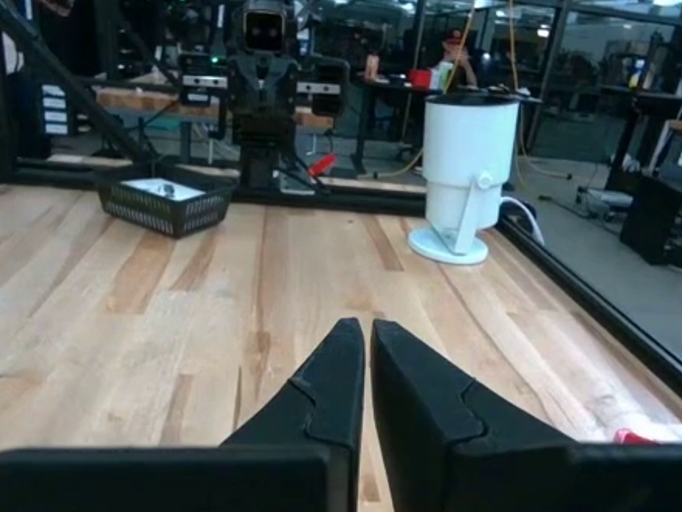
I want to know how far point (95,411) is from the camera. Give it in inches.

12.7 inches

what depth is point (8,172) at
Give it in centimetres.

68.8 centimetres

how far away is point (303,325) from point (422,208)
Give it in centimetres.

38.9 centimetres

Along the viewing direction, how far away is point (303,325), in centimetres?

45.3 centimetres

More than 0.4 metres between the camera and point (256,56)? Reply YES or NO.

YES

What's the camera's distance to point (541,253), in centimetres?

65.8 centimetres

